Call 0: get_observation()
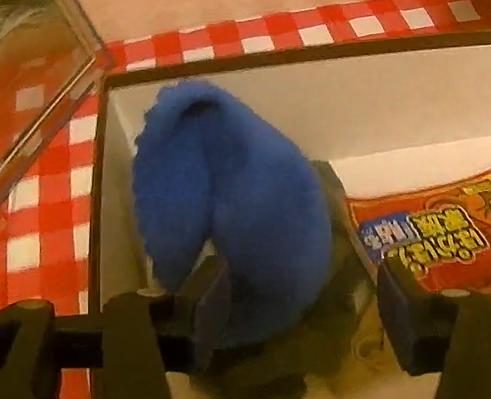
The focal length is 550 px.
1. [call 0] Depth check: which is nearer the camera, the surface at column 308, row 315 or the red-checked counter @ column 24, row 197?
That's the surface at column 308, row 315.
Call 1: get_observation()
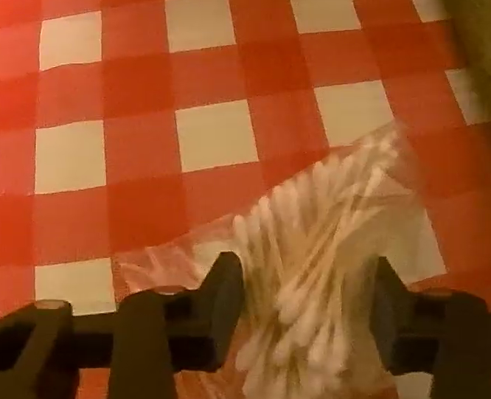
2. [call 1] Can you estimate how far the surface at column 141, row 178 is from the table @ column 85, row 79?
They're about 5.0cm apart.
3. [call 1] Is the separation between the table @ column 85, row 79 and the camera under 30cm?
yes
